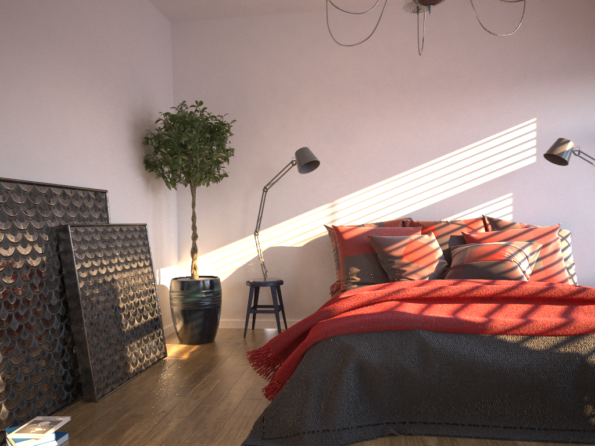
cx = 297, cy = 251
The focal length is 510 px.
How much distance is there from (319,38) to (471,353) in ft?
11.1

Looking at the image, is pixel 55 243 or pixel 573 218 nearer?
pixel 55 243

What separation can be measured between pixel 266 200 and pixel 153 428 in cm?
270

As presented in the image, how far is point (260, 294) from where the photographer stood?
4.90 meters

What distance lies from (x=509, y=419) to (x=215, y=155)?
9.17 feet

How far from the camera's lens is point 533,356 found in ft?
7.75

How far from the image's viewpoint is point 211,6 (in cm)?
451

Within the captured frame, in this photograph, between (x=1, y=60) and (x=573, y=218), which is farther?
(x=573, y=218)

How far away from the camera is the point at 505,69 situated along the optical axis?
4.48 m

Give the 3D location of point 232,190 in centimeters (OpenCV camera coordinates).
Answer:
(-62, -58, 488)

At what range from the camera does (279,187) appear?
4.81m

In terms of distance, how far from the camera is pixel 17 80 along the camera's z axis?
107 inches

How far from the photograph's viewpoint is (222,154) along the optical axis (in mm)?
4089

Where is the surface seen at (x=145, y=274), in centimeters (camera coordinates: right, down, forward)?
(-111, 17, 377)

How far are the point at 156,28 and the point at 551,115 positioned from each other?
3532 mm

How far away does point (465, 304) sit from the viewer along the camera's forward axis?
8.91ft

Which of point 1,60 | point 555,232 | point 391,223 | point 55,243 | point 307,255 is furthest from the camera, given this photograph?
point 307,255

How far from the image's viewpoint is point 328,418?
2.32 meters

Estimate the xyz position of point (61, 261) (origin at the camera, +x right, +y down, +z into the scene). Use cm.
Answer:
(-133, 5, 290)

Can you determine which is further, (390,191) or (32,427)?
(390,191)

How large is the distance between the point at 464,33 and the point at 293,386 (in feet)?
11.8

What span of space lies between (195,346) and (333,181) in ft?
6.27

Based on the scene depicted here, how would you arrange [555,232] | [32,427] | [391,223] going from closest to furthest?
[32,427]
[555,232]
[391,223]
